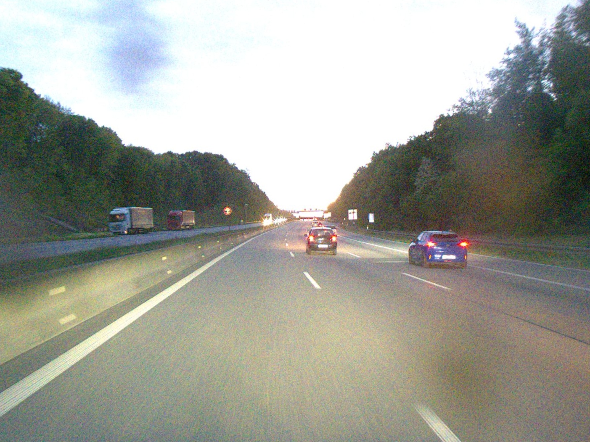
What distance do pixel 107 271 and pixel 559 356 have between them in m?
8.29

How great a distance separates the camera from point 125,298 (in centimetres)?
1378

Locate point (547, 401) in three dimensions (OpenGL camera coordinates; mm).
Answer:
(2285, -1554, -6182)

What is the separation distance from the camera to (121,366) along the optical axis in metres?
7.46

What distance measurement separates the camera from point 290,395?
20.6 feet

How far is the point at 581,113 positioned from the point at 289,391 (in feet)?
177

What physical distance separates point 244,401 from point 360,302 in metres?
8.41

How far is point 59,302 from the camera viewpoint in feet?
32.3

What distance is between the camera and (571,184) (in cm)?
5466

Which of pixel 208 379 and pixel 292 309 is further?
pixel 292 309

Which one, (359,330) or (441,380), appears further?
(359,330)

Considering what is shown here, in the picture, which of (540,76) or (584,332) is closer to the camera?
(584,332)

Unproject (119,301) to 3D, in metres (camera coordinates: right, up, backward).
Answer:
(-3.41, -1.48, -13.11)

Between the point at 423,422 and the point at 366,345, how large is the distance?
3572 mm

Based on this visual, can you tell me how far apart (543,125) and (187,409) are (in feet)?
219

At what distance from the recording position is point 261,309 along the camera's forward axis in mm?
12896

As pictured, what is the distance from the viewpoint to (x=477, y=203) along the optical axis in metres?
73.5

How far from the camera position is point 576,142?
54.7m

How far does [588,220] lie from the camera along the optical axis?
50.4 metres

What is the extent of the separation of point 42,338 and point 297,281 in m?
11.3

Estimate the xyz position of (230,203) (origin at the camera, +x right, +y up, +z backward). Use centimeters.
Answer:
(-636, 163, -6699)

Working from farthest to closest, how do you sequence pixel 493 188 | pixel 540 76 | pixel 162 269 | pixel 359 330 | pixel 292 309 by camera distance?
pixel 540 76 > pixel 493 188 > pixel 162 269 > pixel 292 309 > pixel 359 330

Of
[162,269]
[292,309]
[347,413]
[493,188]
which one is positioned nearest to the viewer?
[347,413]
